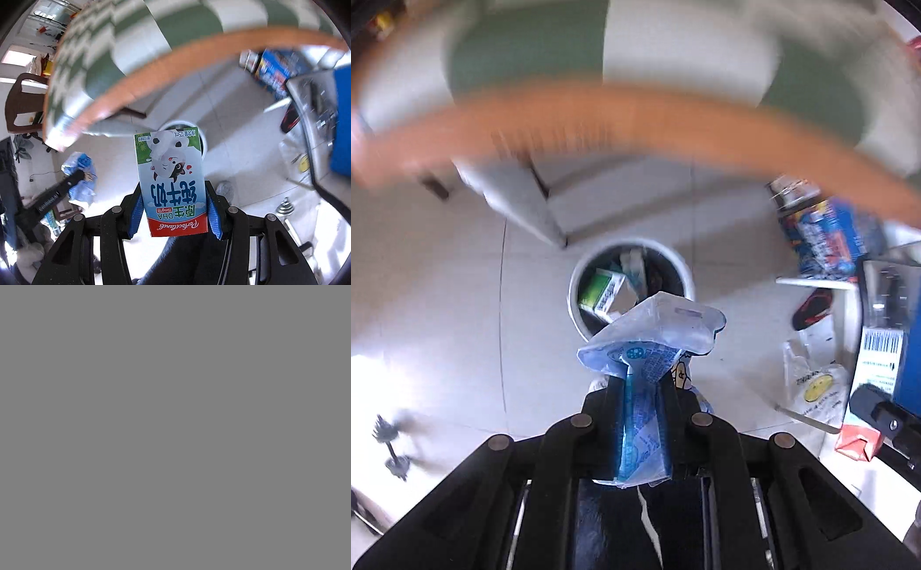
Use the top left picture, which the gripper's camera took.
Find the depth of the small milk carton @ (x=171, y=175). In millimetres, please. Around 98 millimetres.
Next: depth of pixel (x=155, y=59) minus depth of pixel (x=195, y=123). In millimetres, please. Around -690 millimetres.
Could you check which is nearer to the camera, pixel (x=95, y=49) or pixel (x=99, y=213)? Pixel (x=95, y=49).
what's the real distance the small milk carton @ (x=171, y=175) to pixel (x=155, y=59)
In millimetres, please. Around 149 millimetres.
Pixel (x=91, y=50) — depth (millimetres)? Around 168 millimetres.
